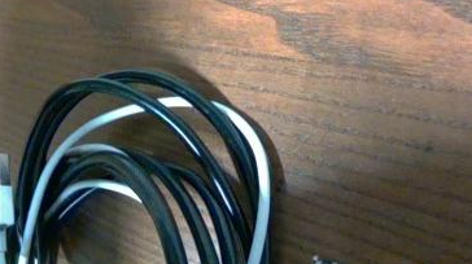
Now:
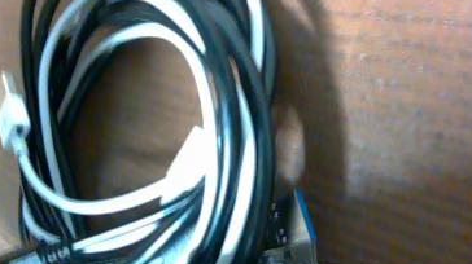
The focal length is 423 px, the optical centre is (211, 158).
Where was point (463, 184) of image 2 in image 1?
[299, 216]
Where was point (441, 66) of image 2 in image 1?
[284, 126]
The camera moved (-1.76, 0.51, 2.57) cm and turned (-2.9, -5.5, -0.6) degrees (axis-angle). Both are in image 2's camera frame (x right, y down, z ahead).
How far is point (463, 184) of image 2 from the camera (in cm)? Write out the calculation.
In image 1: (299, 216)
Lens distortion: small
With the camera's turn undone = (299, 216) rotated by (2.9, 5.5, 0.6) degrees = (341, 197)
Parallax in x = 341 - 463 = -122 px
Pixels from centre = 341 - 211 = 130 px
Depth = (focal length * move right - pixels from centre * move ahead) / parallax = (423 * (-1.76) - 130 * 2.57) / (-122) = (-744.48 - 334.1) / (-122) = -1078.58 / (-122) = 8.8 cm
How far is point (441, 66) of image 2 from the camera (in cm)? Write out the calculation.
In image 1: (284, 126)
Lens distortion: small
With the camera's turn undone = (284, 126) rotated by (2.9, 5.5, 0.6) degrees = (328, 104)
Parallax in x = 328 - 441 = -113 px
Pixels from centre = 328 - 211 = 117 px
Depth = (focal length * move right - pixels from centre * move ahead) / parallax = (423 * (-1.76) - 117 * 2.57) / (-113) = (-744.48 - 300.69) / (-113) = -1045.17 / (-113) = 9.2 cm
